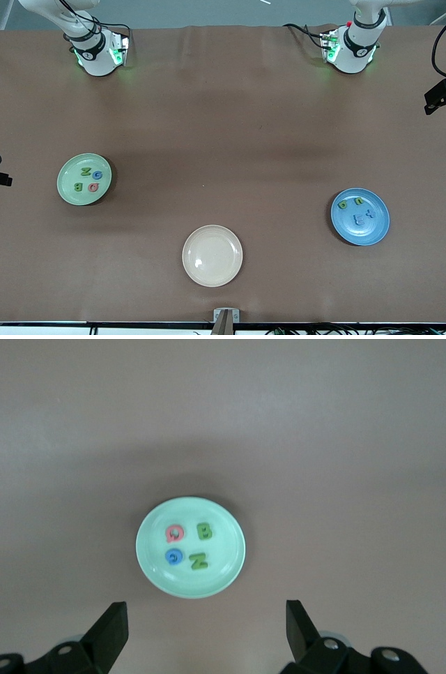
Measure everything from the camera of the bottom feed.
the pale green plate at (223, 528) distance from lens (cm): 49.8
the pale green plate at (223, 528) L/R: right
